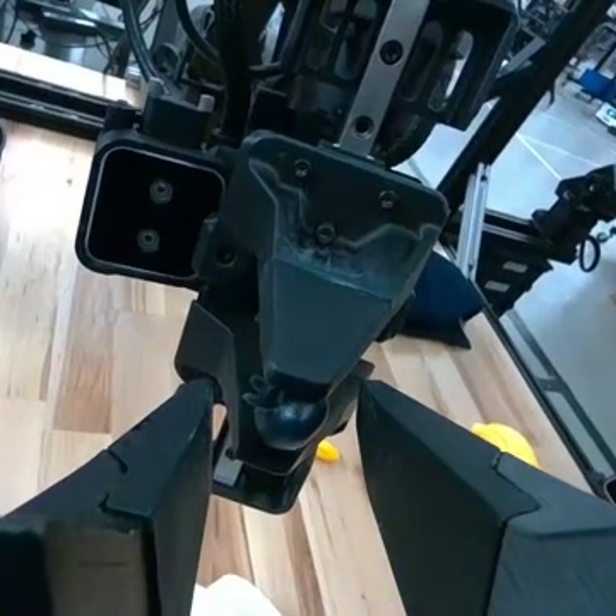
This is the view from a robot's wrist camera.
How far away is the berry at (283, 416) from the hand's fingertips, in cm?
0.6cm.
